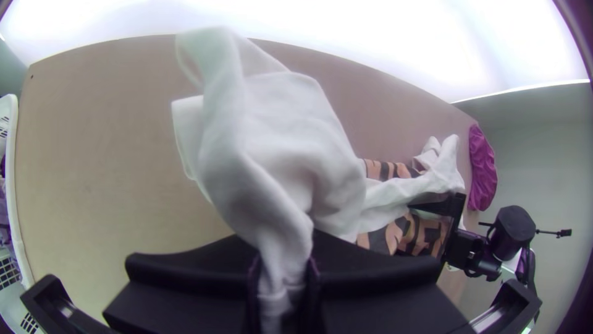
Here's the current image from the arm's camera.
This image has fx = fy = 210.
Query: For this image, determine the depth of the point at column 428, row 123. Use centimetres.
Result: 36.8
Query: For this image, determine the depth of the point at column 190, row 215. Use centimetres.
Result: 21.6
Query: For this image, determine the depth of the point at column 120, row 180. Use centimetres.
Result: 18.7
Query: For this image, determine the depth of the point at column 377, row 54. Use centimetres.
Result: 39.8
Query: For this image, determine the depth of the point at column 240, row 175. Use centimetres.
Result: 7.3
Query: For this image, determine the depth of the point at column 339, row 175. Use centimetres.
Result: 10.3
